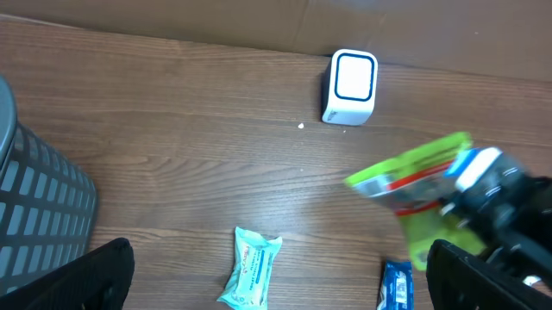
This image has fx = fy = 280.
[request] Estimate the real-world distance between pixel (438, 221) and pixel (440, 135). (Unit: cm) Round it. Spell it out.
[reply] thirty-one centimetres
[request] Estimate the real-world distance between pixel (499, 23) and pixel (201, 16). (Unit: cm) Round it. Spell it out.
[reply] fifty-five centimetres
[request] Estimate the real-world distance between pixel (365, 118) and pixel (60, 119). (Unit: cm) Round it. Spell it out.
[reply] fifty-five centimetres
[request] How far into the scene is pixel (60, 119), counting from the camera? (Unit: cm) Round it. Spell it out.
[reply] forty-nine centimetres
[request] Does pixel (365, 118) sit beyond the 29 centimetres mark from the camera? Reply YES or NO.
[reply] YES
